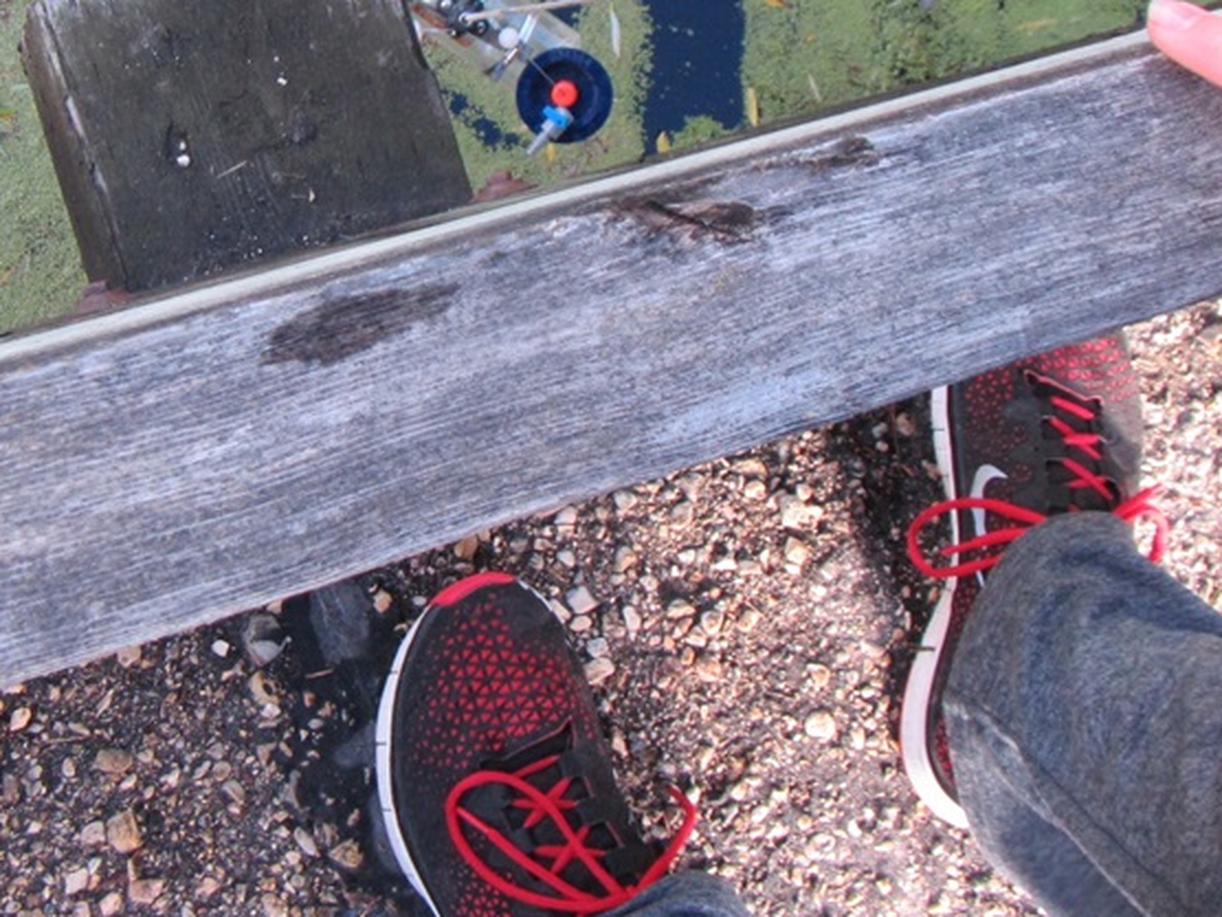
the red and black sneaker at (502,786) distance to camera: 77.7 centimetres
